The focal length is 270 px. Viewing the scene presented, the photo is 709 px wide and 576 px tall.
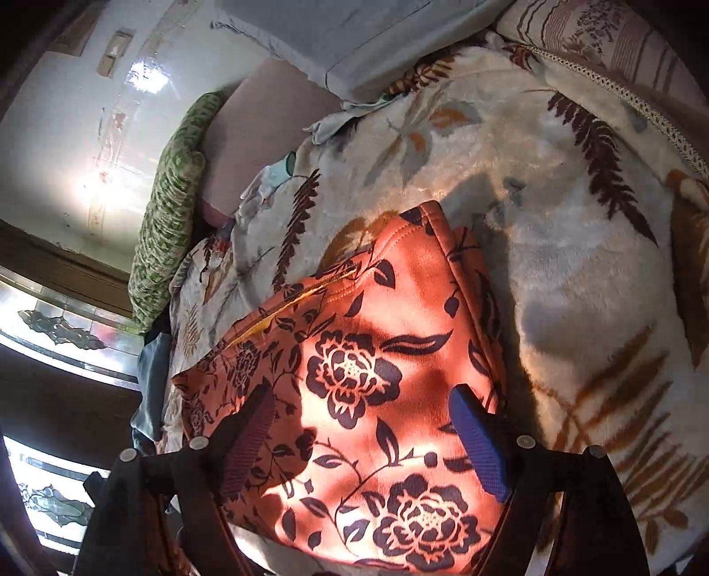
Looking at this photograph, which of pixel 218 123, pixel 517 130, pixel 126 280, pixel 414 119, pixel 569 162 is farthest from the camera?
pixel 126 280

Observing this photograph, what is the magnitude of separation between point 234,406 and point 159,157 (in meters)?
0.963

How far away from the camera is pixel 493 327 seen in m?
0.147

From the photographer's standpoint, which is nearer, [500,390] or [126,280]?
[500,390]

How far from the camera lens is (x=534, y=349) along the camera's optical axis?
0.120 meters

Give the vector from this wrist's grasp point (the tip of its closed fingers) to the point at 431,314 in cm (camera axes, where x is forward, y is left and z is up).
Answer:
(3.5, -4.3, 3.5)

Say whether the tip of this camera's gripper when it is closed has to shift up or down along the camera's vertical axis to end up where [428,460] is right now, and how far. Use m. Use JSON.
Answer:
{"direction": "down", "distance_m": 0.051}

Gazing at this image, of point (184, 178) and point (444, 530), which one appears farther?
point (184, 178)

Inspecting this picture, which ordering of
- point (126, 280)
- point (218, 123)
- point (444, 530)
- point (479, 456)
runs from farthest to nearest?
1. point (126, 280)
2. point (218, 123)
3. point (444, 530)
4. point (479, 456)

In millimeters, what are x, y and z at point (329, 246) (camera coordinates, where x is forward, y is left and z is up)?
(314, 35, 78)

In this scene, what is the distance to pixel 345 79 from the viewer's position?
0.260m

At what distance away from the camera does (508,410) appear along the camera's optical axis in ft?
0.433

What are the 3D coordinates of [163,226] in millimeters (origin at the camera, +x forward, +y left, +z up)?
(537, 495, 218)

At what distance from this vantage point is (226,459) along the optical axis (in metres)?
0.067

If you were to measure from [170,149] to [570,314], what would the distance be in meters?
0.729

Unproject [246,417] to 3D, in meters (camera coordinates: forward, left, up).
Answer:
(0.087, 0.040, -0.037)

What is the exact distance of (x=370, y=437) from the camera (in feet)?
0.565

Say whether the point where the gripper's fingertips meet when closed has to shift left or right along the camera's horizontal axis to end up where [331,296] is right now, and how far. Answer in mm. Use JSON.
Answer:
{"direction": "left", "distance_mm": 25}

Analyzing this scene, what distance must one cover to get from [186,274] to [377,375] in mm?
740

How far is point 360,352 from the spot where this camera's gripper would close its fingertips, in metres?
0.063

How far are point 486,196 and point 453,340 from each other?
0.126m

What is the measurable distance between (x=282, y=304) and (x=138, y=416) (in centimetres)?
80.9

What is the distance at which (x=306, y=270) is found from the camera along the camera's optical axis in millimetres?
331

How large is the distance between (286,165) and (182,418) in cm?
48.8

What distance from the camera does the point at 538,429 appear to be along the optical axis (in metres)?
0.108

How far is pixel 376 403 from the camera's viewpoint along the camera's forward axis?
176 millimetres

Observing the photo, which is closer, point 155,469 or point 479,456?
point 155,469
